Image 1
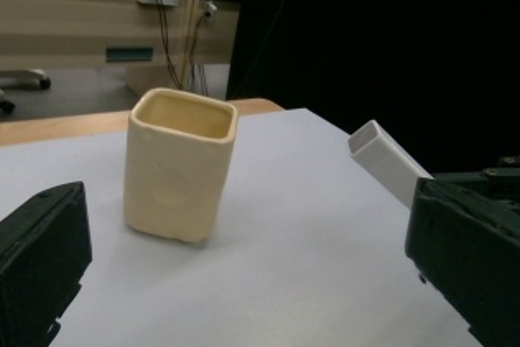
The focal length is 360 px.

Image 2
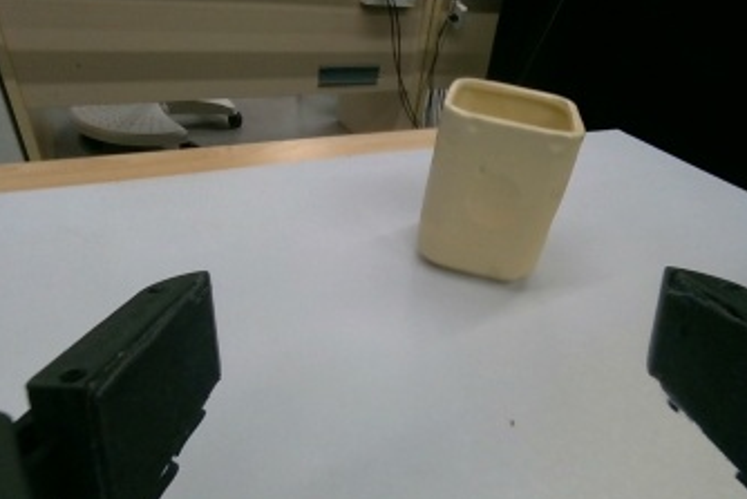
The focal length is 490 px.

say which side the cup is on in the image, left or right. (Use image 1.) left
